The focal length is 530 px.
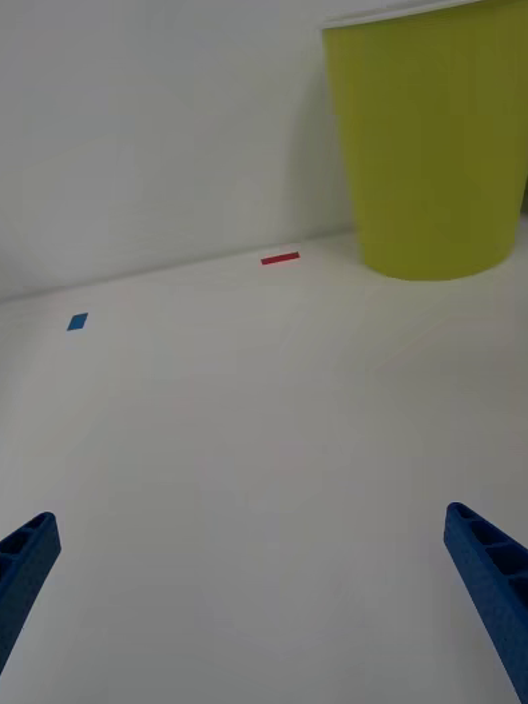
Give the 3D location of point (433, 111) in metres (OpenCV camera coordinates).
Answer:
(0.136, -0.193, 0.430)

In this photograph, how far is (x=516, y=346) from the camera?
410mm

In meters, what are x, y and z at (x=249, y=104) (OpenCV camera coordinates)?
(-0.016, -0.265, 0.573)

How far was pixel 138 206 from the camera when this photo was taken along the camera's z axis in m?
0.629

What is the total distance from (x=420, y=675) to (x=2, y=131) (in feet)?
2.061

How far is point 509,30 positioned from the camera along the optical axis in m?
0.392

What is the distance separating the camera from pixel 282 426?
0.383 metres

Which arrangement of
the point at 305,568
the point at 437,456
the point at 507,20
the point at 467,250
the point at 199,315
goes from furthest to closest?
the point at 199,315
the point at 467,250
the point at 507,20
the point at 437,456
the point at 305,568

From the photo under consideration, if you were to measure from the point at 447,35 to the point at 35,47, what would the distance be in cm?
39.7

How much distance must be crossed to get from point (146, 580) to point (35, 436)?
0.192 metres

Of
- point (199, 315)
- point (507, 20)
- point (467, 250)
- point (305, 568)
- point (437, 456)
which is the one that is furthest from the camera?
point (199, 315)

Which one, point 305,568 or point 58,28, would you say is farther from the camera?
point 58,28

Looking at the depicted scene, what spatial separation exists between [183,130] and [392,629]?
1.730ft

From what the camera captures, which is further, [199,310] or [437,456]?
[199,310]

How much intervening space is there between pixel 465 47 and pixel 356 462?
1.033ft

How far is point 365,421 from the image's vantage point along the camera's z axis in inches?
14.60

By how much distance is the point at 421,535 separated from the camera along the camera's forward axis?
0.285m

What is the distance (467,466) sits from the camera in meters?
0.319

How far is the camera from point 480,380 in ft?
1.265

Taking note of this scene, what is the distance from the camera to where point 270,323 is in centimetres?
51.1

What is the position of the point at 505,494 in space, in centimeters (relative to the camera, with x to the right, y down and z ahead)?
(13.8, 8.2, 29.7)

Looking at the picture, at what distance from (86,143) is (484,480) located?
0.528m

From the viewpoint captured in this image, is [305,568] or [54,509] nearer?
[305,568]
